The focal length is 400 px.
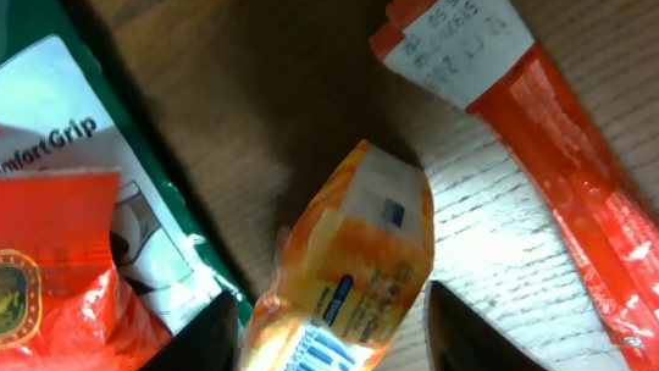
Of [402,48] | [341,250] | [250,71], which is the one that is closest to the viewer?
[341,250]

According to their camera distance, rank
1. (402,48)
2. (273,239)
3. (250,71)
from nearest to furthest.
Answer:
(402,48) → (250,71) → (273,239)

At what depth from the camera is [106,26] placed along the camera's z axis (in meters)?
0.122

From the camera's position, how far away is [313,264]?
7.9cm

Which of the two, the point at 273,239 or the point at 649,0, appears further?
the point at 273,239

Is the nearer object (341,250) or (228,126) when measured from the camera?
(341,250)

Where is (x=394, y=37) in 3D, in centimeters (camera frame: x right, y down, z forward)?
(1.7, -3.8, 10.1)

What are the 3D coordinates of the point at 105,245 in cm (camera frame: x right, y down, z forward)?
(-6.1, 1.6, 10.7)

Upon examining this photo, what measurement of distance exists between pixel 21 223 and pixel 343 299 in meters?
0.094

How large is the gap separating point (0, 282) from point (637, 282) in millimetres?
174

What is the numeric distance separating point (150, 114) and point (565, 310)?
0.502 feet

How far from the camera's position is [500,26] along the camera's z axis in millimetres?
88

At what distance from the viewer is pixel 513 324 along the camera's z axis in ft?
0.453

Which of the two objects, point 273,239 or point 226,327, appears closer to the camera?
point 226,327

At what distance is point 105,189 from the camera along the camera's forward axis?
0.109 m

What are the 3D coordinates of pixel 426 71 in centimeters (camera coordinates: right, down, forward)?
(2.3, -2.8, 9.6)

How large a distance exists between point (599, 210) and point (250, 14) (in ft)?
0.348

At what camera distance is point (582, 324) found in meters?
0.133

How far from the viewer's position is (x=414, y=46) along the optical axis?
0.096m

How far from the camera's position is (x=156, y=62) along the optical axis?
124mm

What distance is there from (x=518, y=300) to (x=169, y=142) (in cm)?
13.0

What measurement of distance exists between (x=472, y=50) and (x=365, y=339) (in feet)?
0.221

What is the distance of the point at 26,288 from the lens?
0.354 ft
